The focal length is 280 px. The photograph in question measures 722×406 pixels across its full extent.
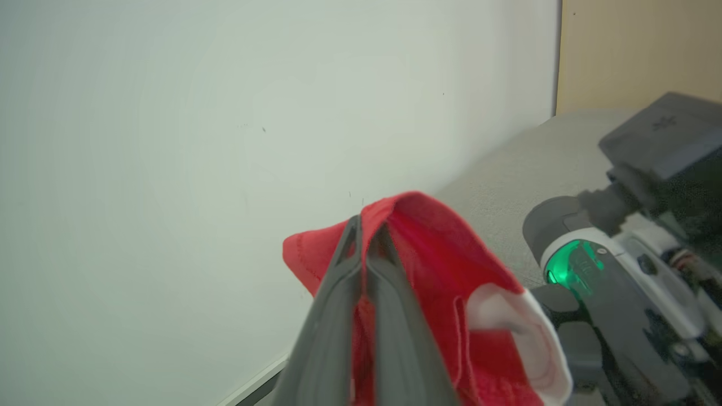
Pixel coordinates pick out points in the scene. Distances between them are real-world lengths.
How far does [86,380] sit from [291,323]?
1.260 ft

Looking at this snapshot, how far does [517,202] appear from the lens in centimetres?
61.2

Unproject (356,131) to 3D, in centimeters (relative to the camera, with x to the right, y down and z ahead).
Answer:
(-1.3, -20.9, 68.1)

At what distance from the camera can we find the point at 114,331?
0.445m

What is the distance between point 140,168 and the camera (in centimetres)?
42.4

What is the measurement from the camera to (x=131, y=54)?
38.2cm

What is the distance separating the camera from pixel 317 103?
597mm

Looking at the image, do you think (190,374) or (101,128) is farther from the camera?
(190,374)

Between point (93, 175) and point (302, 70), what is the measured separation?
401 millimetres

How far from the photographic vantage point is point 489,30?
0.841 m

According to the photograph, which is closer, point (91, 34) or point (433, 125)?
point (91, 34)

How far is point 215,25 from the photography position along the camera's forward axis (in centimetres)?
44.0

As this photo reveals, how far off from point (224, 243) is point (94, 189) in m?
0.216

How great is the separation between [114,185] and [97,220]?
0.060 meters

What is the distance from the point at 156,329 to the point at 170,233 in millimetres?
183

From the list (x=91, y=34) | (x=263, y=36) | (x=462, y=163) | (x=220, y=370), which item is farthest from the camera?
(x=462, y=163)

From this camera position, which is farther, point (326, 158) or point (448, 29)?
point (448, 29)

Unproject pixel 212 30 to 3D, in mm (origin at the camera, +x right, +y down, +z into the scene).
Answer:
(-248, -307, 439)

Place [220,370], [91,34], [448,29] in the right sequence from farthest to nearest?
[448,29] > [220,370] > [91,34]

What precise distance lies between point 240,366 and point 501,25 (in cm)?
121.7

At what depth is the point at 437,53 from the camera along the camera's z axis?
0.791 metres

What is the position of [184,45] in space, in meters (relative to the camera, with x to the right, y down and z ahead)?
(-0.283, -0.271, 0.421)

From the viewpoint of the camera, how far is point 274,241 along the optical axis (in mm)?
604
